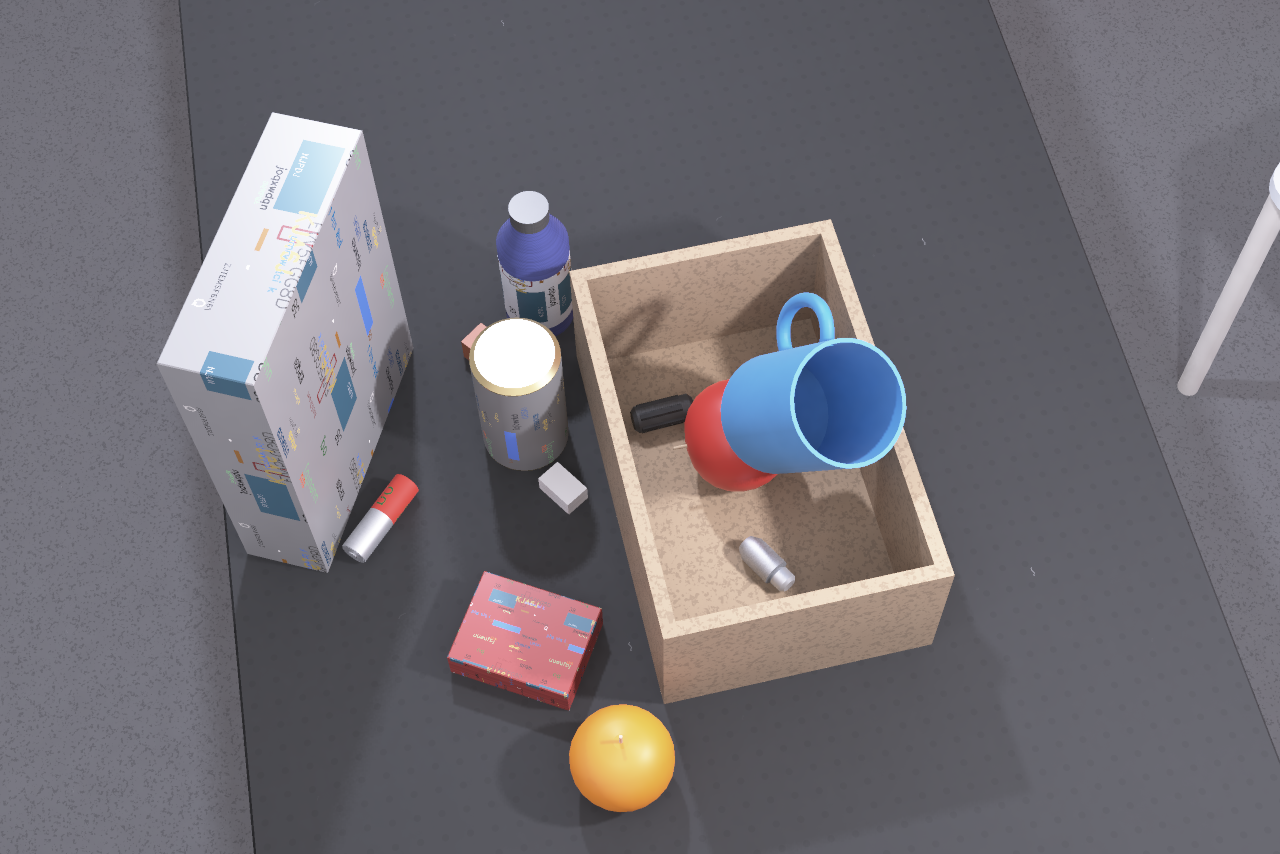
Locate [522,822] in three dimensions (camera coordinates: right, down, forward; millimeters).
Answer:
(-81, 274, 1244)

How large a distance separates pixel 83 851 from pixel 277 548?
39.27 inches

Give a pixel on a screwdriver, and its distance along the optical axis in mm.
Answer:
(660, 413), 1374 mm

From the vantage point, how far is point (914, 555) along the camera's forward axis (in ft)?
4.117

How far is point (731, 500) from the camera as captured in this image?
136.0 cm

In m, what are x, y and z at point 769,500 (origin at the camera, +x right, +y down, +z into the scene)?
(0.098, 0.056, 1.360)

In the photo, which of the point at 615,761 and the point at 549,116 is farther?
the point at 549,116

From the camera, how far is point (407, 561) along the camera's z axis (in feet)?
4.405

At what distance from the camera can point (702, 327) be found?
4.638 ft

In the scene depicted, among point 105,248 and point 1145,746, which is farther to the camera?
point 105,248

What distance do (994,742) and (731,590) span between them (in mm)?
217

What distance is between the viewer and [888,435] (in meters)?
1.222

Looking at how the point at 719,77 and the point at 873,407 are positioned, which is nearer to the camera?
the point at 873,407

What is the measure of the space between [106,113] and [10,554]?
72.7cm

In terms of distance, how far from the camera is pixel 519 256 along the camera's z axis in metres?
1.346

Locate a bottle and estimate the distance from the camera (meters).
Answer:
(535, 263), 1.348 meters

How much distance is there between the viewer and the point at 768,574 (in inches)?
51.59

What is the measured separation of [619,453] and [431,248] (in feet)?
1.071

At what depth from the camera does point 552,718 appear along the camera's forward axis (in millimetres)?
1281
